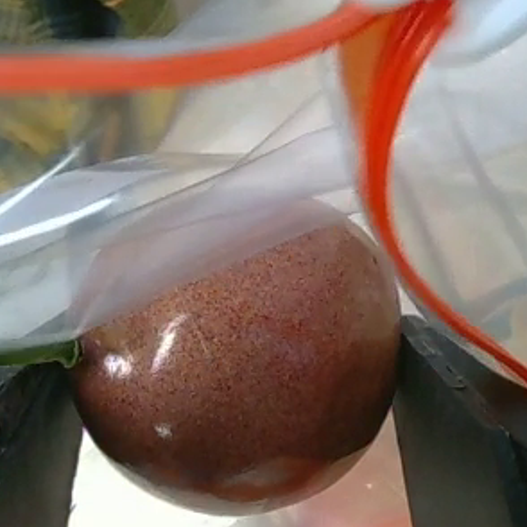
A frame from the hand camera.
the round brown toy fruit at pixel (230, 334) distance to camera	11 centimeters.
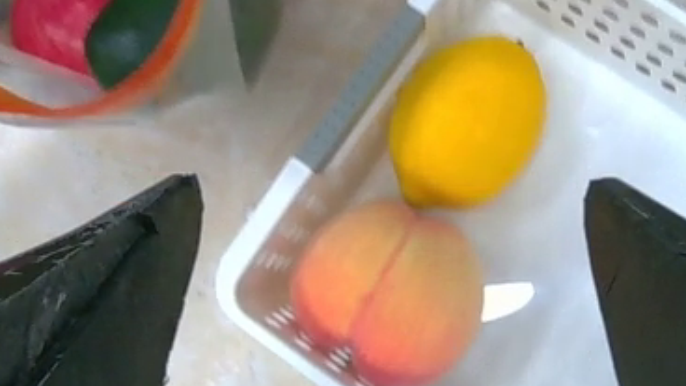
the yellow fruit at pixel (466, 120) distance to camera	32 centimeters.
